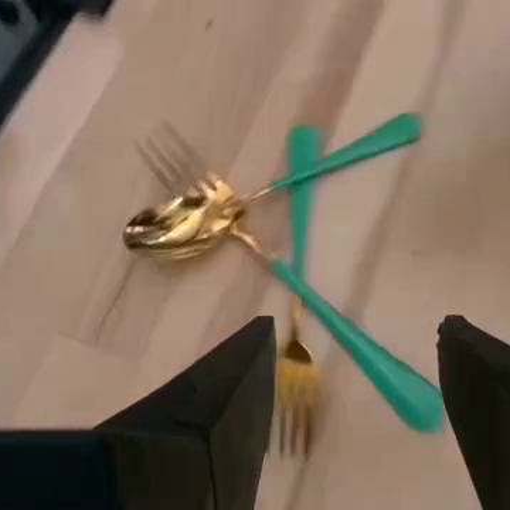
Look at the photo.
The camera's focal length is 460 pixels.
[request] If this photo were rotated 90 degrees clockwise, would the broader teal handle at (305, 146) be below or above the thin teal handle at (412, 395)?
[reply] above
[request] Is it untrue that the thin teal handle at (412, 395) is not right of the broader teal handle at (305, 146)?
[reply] yes
